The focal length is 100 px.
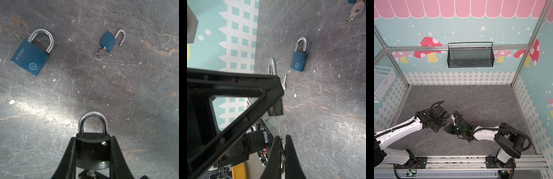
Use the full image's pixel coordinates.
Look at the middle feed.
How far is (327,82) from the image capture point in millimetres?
158

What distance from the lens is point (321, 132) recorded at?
171 millimetres

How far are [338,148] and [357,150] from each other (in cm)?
2.6

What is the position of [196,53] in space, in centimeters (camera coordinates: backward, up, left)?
(-46.6, 14.8, 35.2)

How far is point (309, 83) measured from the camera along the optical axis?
0.634ft

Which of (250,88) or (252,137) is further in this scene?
(252,137)

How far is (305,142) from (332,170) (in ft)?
0.199

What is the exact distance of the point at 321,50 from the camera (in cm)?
16.7

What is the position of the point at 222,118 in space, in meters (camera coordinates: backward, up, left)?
(-0.600, -0.151, 0.301)

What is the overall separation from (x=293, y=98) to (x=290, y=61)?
86 millimetres

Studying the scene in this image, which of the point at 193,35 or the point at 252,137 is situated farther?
the point at 252,137

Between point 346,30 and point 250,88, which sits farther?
point 346,30

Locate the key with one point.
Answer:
(279,127)

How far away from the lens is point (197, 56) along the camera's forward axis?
47.0cm

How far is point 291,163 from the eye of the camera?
63 mm

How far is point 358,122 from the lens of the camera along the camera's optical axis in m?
0.122

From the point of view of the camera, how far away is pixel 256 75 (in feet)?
0.236

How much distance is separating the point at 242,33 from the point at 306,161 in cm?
56.7
